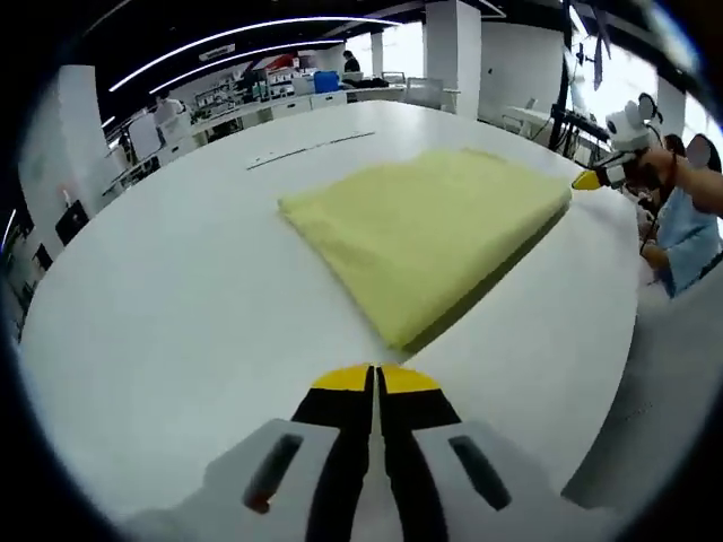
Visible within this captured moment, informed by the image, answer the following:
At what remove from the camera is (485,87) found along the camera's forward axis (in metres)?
3.528

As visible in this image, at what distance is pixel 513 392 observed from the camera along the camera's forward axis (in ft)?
0.359

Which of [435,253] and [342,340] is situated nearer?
[342,340]

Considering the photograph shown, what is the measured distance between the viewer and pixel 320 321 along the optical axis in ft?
0.507

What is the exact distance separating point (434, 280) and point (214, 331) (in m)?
0.172

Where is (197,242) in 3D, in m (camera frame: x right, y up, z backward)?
(-0.208, 0.028, -0.227)

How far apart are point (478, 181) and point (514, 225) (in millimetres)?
105

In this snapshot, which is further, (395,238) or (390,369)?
(395,238)

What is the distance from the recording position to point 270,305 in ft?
0.538

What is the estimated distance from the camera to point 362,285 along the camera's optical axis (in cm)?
17.2

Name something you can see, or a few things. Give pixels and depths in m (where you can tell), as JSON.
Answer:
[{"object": "white table", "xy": [170, 329]}, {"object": "yellow garment", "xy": [424, 232], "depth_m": 0.214}, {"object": "thin dark strip", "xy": [287, 155], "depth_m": 0.410}]

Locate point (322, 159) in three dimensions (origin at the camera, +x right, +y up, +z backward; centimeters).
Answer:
(-8.4, 17.9, -37.0)

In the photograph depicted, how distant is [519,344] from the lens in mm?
131

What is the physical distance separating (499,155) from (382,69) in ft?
20.926

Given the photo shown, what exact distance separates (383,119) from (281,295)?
0.648 meters

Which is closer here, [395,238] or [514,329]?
[514,329]

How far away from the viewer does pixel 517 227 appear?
214 millimetres

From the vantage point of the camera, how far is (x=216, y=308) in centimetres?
16.1
